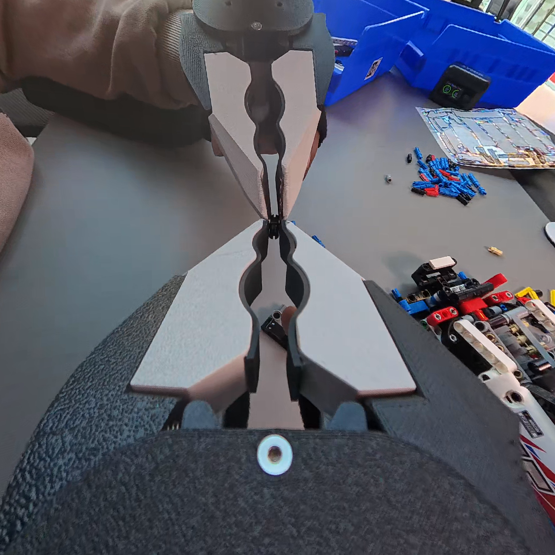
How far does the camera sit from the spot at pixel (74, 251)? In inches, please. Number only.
7.9
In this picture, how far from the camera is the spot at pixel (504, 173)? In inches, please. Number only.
16.4
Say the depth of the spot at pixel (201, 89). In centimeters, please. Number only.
15.1
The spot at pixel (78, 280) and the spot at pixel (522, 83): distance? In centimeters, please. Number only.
80.1
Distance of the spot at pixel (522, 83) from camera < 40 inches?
Yep.
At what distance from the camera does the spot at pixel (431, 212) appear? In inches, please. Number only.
12.7
